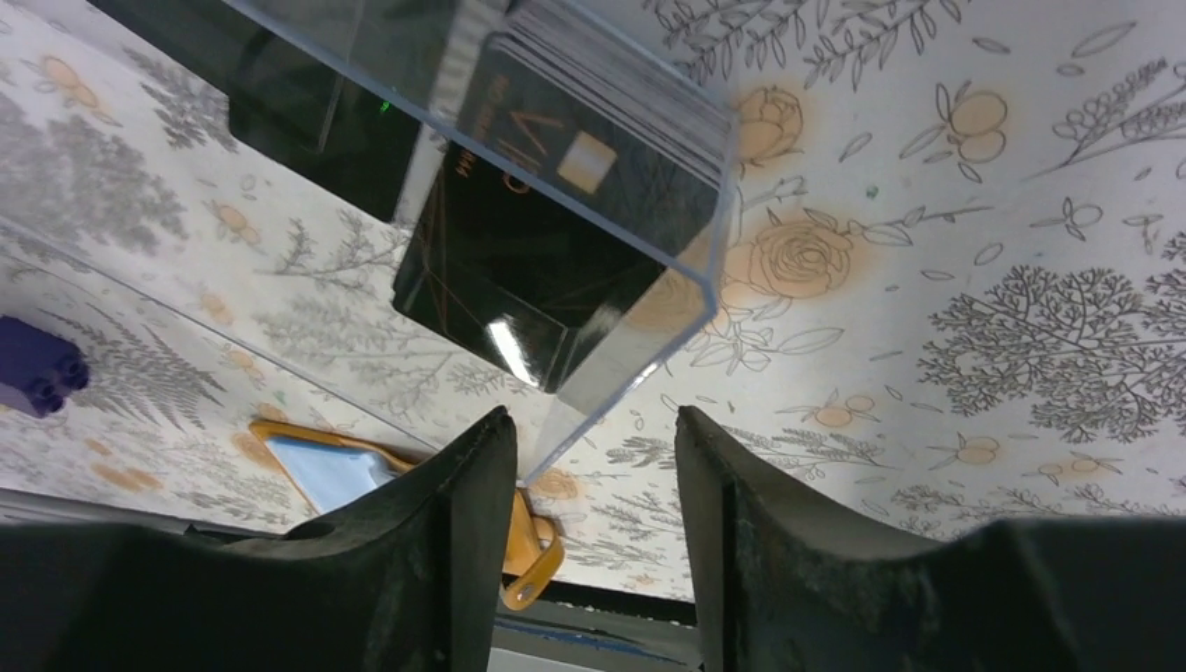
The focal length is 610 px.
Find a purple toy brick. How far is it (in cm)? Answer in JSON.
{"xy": [42, 367], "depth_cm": 30.8}
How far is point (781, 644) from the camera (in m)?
0.065
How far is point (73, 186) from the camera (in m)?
0.223
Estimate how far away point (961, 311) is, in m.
0.162
